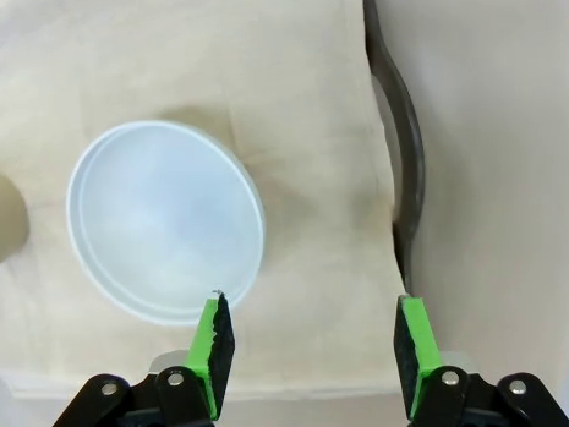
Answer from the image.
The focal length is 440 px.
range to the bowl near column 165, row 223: 26.9cm
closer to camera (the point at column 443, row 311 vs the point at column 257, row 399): The point at column 443, row 311
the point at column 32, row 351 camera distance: 33.3cm
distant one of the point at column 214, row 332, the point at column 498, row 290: The point at column 498, row 290
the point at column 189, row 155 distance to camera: 25.8cm
